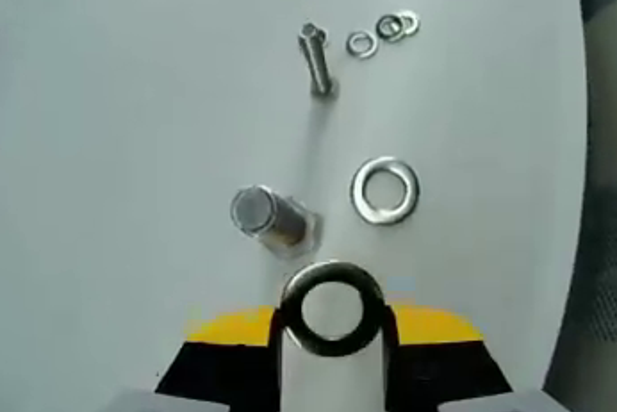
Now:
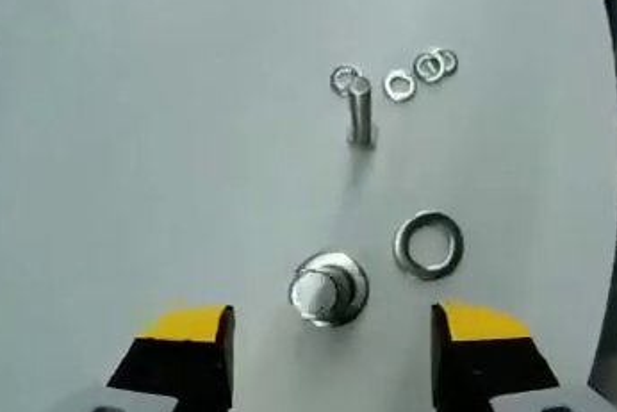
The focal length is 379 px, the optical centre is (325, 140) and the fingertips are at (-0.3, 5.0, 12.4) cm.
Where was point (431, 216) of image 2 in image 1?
[389, 163]
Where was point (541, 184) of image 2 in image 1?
[501, 139]
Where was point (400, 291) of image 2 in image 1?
[356, 234]
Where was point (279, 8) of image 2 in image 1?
out of view
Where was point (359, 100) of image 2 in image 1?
[311, 46]
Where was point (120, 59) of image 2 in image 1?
[114, 33]
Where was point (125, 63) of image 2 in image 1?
[119, 35]
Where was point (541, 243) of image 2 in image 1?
[500, 196]
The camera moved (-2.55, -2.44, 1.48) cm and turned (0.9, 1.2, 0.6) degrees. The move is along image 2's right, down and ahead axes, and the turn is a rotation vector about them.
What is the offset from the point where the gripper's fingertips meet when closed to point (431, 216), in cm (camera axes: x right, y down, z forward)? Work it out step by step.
Same point in image 1: (389, 163)
Lens distortion: too large to triangulate
Depth by eye ≈ 19.0 cm
Right of the camera ≈ 5.6 cm
Down from the camera ≈ 4.0 cm
From the fingertips = (right, down, depth) - fingertips = (5.6, 4.0, 19.0) - (-0.3, 5.0, 12.4) = (5.9, -1.0, 6.6) cm
Between the fingers? no
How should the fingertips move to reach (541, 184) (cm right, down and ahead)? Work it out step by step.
Same point in image 1: (501, 139)
Lens distortion: too large to triangulate
Depth by eye ≈ 19.0 cm
Right of the camera ≈ 12.3 cm
Down from the camera ≈ 2.5 cm
From the fingertips = (right, down, depth) - fingertips = (12.3, 2.5, 19.0) - (-0.3, 5.0, 12.4) = (12.6, -2.5, 6.6) cm
Between the fingers? no
